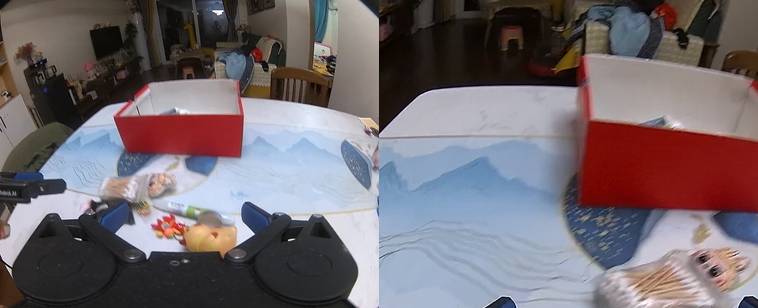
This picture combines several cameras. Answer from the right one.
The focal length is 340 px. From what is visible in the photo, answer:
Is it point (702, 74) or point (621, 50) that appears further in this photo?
point (621, 50)

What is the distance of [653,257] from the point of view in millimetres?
323

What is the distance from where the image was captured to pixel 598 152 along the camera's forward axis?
1.105ft

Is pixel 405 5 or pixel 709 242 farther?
pixel 405 5

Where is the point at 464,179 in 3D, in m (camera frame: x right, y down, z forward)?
(-0.130, 0.027, 0.412)

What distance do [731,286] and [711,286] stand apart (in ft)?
0.176

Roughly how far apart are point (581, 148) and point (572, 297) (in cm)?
16.5

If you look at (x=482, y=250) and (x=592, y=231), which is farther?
(x=592, y=231)

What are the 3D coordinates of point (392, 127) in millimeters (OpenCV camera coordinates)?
(-291, -55, 516)

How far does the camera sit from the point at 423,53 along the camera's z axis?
320.8 centimetres

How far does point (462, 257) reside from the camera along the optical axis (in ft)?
1.024

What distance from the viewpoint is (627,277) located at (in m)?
0.257

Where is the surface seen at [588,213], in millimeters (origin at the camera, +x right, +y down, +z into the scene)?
(22, 65, 374)

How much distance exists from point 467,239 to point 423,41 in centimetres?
389.9

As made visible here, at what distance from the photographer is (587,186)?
0.363m

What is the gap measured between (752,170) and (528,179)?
0.264m

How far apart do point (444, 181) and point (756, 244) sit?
1.256ft

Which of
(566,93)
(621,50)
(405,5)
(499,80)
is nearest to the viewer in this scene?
(566,93)

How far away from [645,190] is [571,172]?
0.349ft

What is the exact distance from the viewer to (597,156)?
1.119 feet

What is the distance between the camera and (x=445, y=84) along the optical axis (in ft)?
8.275

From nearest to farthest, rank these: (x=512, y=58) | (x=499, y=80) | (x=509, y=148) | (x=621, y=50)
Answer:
(x=509, y=148) < (x=621, y=50) < (x=499, y=80) < (x=512, y=58)

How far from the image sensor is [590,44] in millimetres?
1911
